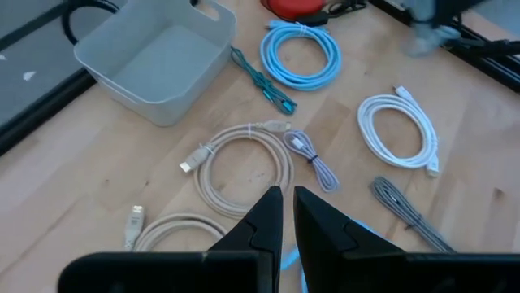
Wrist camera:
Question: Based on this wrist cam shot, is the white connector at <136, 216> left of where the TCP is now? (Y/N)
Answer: Y

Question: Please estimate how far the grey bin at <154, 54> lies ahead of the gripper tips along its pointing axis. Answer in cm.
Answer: 36.5

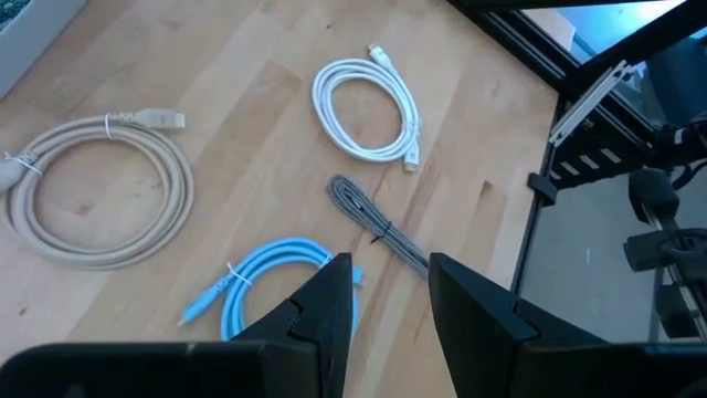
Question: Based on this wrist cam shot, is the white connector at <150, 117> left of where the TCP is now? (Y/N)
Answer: Y

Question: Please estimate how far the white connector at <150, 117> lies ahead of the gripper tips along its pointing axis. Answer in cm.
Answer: 24.8

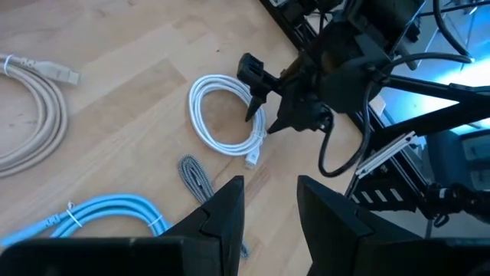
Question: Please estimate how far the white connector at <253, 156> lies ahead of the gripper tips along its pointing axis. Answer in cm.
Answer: 28.7

